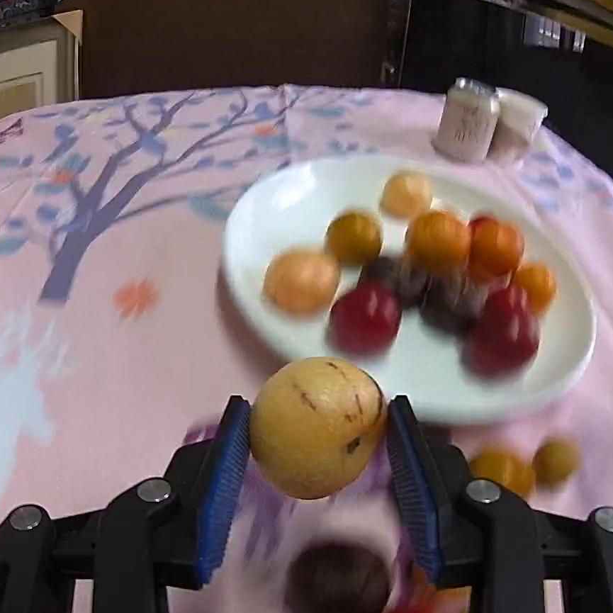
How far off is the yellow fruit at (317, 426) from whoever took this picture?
10.4 centimeters
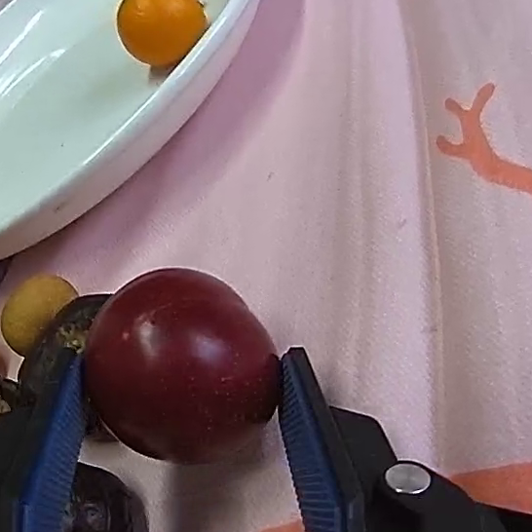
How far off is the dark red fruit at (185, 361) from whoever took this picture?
10.9 centimeters
